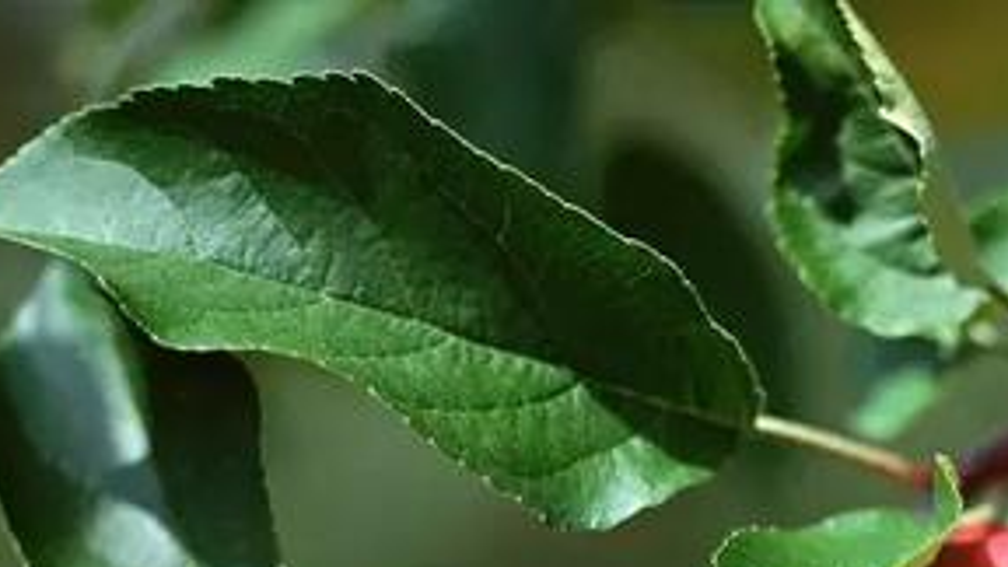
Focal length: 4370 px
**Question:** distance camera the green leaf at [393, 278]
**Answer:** approximately 53.6 centimetres

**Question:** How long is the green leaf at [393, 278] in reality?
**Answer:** approximately 9.4 centimetres

